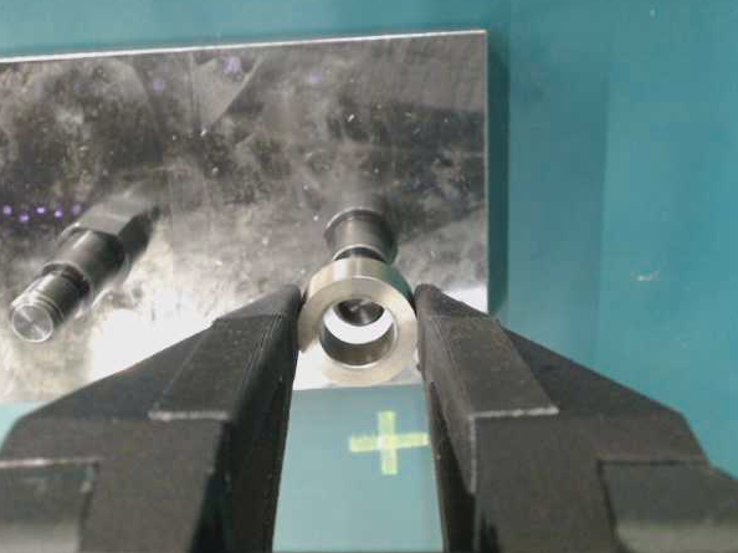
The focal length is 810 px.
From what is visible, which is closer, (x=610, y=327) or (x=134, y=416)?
(x=134, y=416)

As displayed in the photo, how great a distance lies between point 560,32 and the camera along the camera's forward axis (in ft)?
0.741

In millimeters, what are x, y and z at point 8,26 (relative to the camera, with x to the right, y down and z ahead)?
(-100, -69, 224)

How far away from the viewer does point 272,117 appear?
21.2cm

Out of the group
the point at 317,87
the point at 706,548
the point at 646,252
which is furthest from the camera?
the point at 646,252

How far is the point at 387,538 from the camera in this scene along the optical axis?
291 mm

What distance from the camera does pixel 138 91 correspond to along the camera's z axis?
8.23 inches

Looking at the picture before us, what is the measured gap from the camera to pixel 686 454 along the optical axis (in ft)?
0.265

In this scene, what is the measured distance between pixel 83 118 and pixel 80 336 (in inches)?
2.46

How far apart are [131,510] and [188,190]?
0.150 m

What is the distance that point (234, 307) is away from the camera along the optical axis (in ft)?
0.754

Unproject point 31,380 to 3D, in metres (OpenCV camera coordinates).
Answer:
(-0.099, 0.031, 0.237)

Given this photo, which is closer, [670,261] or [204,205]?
[204,205]

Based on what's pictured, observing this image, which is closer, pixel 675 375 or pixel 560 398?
pixel 560 398

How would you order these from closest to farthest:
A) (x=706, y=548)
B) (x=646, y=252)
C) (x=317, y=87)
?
(x=706, y=548) < (x=317, y=87) < (x=646, y=252)

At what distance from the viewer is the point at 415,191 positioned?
0.219 metres

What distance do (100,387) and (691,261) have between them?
8.06 inches

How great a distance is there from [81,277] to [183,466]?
0.118m

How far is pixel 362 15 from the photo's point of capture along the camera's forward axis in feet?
0.732

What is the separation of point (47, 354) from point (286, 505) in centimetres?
10.1

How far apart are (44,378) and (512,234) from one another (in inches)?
5.76

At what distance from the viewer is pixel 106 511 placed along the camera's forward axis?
0.078 meters

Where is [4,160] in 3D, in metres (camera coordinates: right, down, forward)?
(-0.097, -0.031, 0.215)
